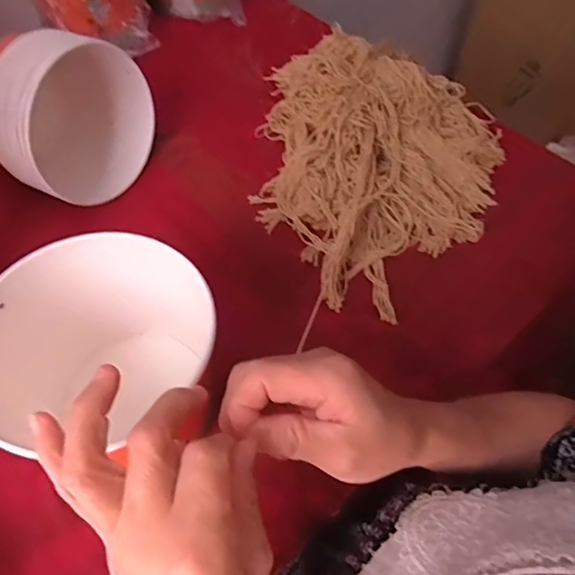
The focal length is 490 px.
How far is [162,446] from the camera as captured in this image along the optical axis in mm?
220

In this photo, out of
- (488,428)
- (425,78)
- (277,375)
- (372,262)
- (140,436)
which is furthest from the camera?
(425,78)

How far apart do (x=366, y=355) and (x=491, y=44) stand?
4.283ft

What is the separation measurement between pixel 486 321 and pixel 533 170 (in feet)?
0.865

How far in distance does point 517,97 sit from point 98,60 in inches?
53.87

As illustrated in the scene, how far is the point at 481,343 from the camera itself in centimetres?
46.2

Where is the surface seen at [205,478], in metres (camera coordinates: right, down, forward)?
(-0.037, 0.085, 0.218)

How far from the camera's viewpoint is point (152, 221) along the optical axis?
21.31 inches

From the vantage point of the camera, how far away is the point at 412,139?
1.862ft

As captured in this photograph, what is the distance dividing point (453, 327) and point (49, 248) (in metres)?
0.359

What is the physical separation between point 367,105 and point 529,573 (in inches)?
18.09

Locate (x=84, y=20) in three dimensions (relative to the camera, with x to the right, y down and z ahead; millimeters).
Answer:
(-286, -375, 687)

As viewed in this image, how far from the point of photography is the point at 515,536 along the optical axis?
25.7 cm

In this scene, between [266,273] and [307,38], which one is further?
[307,38]

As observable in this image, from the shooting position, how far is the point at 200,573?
0.203 metres

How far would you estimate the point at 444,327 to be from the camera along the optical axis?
1.555 ft

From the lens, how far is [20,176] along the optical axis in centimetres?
50.7

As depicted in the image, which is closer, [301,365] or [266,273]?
[301,365]

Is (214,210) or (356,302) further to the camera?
(214,210)

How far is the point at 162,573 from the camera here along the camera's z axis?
0.675 ft

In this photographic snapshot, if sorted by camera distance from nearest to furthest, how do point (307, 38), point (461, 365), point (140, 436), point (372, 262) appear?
point (140, 436)
point (461, 365)
point (372, 262)
point (307, 38)

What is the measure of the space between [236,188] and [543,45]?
117.5cm

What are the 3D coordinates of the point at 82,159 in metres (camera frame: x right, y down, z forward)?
(-0.218, -0.137, 0.521)
